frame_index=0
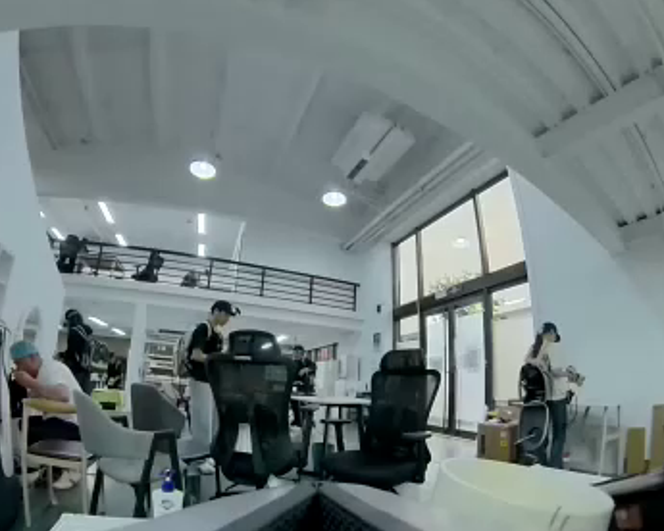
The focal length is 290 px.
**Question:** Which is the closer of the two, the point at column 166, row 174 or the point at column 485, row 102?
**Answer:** Going with the point at column 485, row 102.

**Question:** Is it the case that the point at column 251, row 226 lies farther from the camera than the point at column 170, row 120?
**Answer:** Yes

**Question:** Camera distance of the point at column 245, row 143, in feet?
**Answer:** 19 feet or so.

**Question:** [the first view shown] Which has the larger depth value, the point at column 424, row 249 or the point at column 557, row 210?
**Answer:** The point at column 424, row 249 lies farther out.

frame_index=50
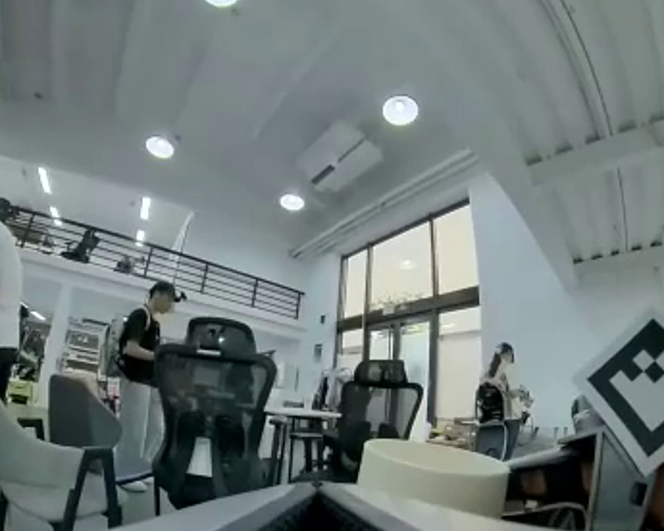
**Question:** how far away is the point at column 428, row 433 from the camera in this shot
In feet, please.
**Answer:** Roughly 12 feet from the viewpoint.

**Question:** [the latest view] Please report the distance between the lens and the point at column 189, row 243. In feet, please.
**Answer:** It's 19 feet away.

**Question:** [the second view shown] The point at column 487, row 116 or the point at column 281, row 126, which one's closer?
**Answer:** Closer: the point at column 487, row 116

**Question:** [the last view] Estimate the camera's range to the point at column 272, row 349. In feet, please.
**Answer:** Maybe 22 feet.

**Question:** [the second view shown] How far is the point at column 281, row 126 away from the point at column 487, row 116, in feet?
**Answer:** That's roughly 14 feet.

